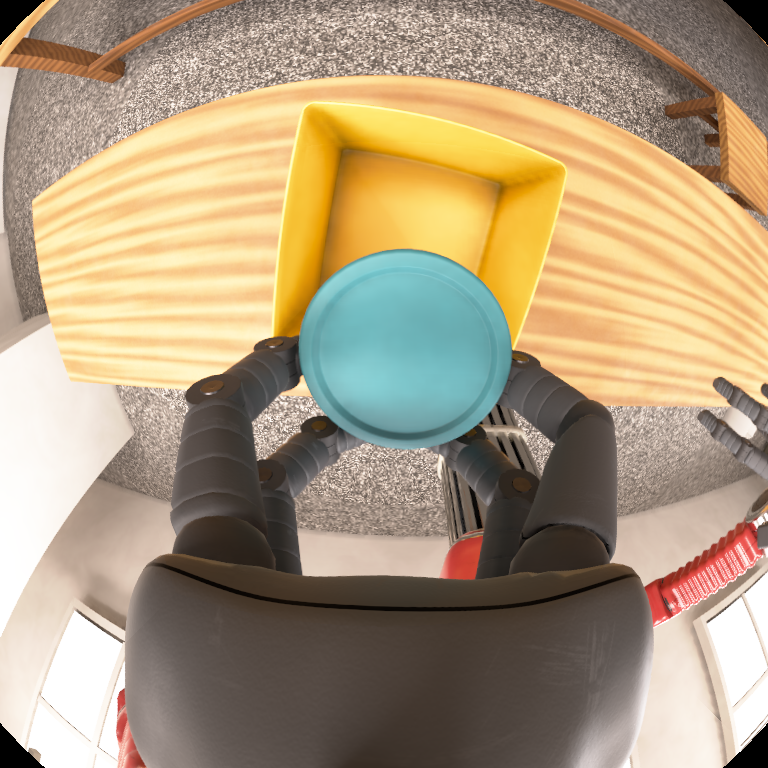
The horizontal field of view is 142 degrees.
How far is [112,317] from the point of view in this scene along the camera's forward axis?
442 mm

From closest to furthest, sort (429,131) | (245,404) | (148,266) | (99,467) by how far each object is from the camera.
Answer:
1. (245,404)
2. (429,131)
3. (148,266)
4. (99,467)

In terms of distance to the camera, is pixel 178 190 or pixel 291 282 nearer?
pixel 291 282

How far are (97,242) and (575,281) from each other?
84.9 cm

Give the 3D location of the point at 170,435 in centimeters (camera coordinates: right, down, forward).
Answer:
(-144.3, 34.8, 172.2)

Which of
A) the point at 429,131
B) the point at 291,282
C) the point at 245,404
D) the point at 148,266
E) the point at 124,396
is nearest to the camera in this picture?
the point at 245,404

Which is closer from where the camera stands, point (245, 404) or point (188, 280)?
point (245, 404)

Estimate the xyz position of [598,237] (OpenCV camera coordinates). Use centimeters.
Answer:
(32.5, -22.2, 35.2)

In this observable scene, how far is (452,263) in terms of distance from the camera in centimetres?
8.2

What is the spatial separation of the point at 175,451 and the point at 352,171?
217.8 centimetres

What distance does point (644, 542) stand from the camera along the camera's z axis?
175.8cm

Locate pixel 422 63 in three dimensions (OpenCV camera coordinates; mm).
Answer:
(150, -1245, 727)

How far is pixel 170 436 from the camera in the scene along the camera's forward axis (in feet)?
5.666

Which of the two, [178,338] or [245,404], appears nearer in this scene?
[245,404]

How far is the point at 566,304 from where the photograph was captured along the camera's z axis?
0.410m

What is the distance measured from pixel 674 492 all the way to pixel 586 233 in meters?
3.277

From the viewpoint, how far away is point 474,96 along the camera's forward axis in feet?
0.884

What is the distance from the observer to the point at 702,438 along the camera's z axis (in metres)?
1.599

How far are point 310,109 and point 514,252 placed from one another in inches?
9.31

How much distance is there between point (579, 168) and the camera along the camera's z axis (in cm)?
30.3

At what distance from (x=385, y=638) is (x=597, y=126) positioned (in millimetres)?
564

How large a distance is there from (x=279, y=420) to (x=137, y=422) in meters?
1.193

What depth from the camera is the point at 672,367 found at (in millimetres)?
447
